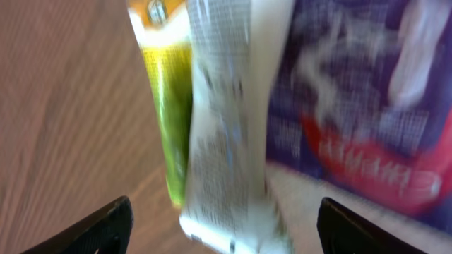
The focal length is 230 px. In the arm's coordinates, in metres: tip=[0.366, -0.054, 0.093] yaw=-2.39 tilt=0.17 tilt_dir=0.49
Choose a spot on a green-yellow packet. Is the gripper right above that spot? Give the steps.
Green-yellow packet: at (170, 127)
Spot straight below the gripper: (245, 122)
Gap right in the picture ≈ -0.039 m
Gap up in the picture ≈ 0.017 m, ignoring height (the point only appears below the landing spot because of the viewpoint)
Picture right, in the arm's axes = (cos(yaw), sin(yaw)) = (cos(-2.39), sin(-2.39)) = (-0.731, -0.683)
Picture up, in the arm's axes = (-sin(yaw), cos(yaw)) = (0.683, -0.731)
Move = gap right * picture right + gap up * picture up = -0.039 * (-0.731, -0.683) + 0.017 * (0.683, -0.731) = (0.040, 0.014) m
Target = tip + move = (0.366, -0.054) + (0.040, 0.014) = (0.406, -0.040) m
Distance to move = sqrt(0.040^2 + 0.014^2) = 0.042 m
Lined up (within 0.02 m)? 0.042 >= 0.02, so no
